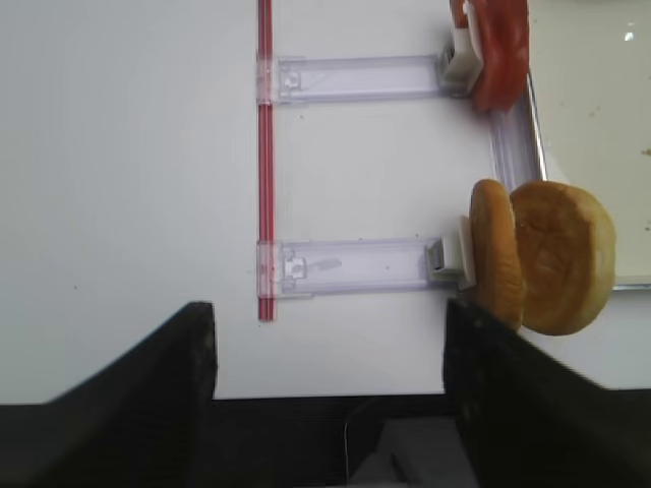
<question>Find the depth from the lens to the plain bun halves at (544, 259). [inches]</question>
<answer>11.1 in</answer>
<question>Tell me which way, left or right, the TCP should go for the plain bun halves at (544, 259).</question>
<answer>Right</answer>
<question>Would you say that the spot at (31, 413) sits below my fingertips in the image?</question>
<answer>Yes</answer>
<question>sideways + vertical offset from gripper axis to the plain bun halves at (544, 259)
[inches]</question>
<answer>Right 4.9 in; down 2.1 in</answer>
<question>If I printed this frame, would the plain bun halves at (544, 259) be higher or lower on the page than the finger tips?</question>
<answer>Higher</answer>
